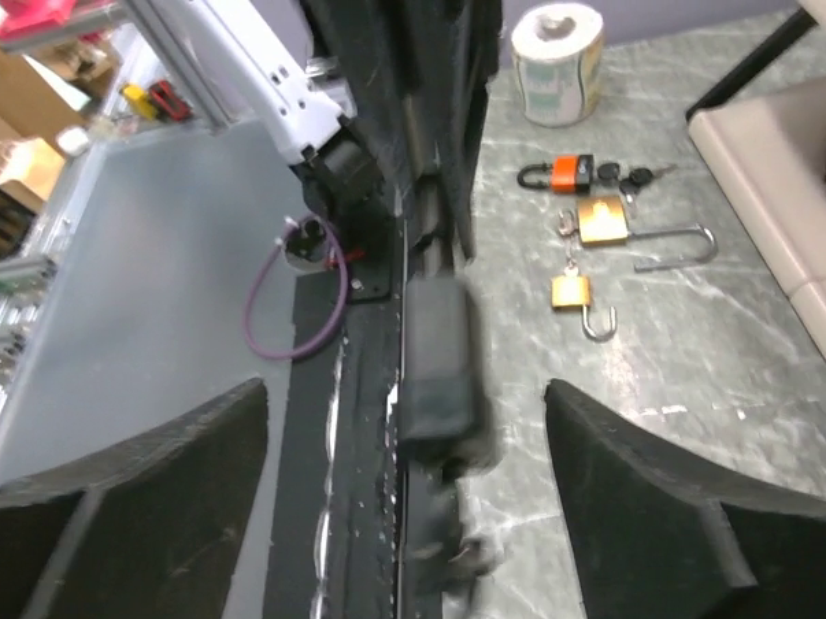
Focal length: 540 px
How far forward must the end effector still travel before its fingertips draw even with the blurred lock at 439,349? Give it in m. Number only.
0.007
